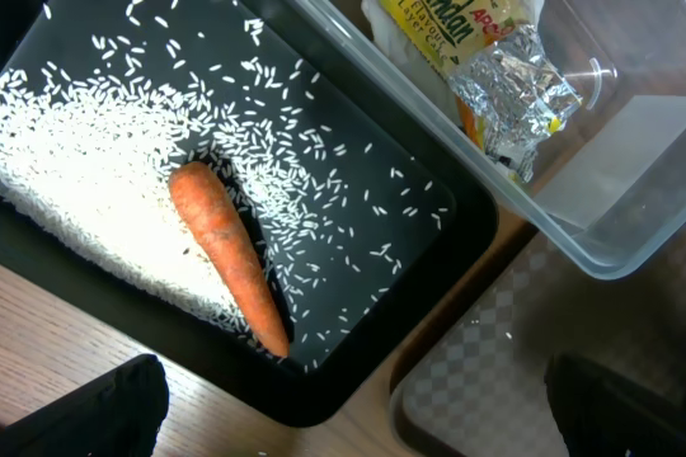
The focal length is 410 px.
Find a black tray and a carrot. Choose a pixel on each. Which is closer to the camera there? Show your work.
Black tray: pixel (297, 397), depth ≈ 27.7 cm
Carrot: pixel (202, 201), depth ≈ 22.1 cm
Comparison: 22.1 < 27.7
Answer: carrot
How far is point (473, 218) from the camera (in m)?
0.262
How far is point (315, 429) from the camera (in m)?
0.308
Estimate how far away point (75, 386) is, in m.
0.272
